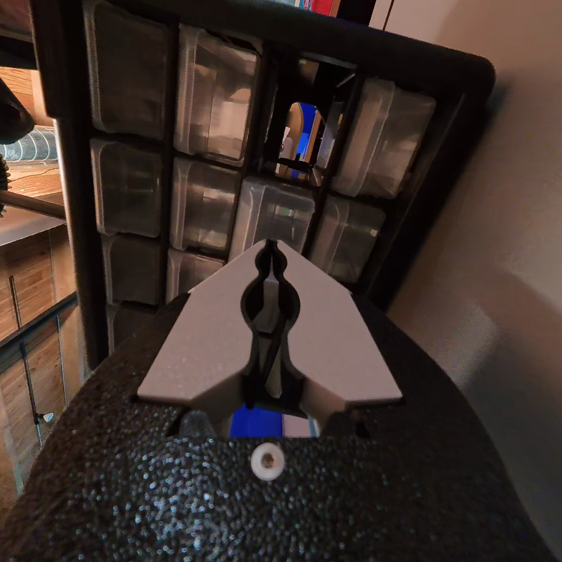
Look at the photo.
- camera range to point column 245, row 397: 7.4 centimetres.
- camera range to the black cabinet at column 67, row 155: 14.5 centimetres.
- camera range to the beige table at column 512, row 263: 10.5 centimetres.
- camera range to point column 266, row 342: 22.4 centimetres.
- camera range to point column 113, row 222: 17.0 centimetres.
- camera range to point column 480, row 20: 15.9 centimetres.
